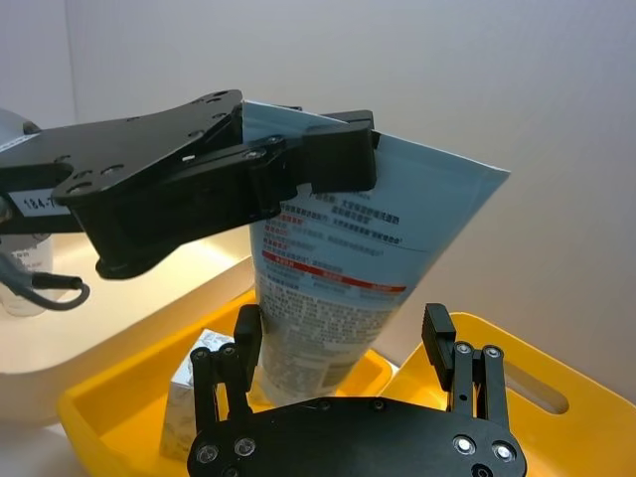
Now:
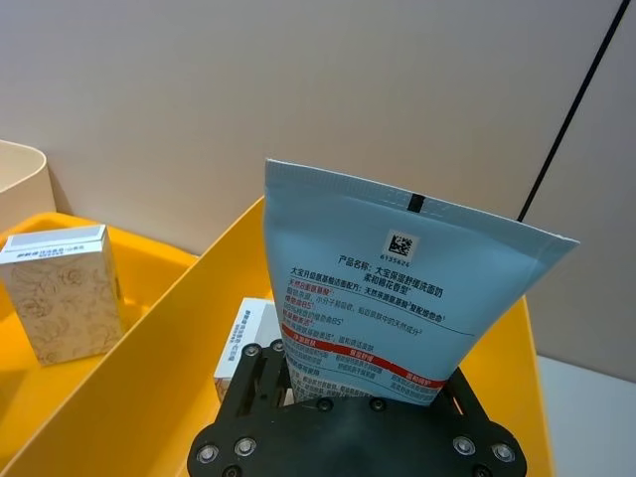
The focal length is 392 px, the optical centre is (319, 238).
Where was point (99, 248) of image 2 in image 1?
hidden
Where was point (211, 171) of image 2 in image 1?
hidden
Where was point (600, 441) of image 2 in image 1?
out of view
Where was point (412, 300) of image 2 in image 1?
moved
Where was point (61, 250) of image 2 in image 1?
hidden
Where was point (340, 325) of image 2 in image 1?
moved
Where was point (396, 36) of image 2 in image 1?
[587, 237]
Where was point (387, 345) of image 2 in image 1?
moved
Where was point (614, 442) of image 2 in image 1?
out of view
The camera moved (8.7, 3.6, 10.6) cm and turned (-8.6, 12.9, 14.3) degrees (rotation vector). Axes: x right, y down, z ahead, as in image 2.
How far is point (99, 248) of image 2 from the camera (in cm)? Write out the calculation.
Match in image 1: hidden, so can't triangulate
Depth by eye ≈ 26.2 cm
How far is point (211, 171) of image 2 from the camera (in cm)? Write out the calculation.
Match in image 1: hidden, so can't triangulate
Depth by eye ≈ 36.9 cm
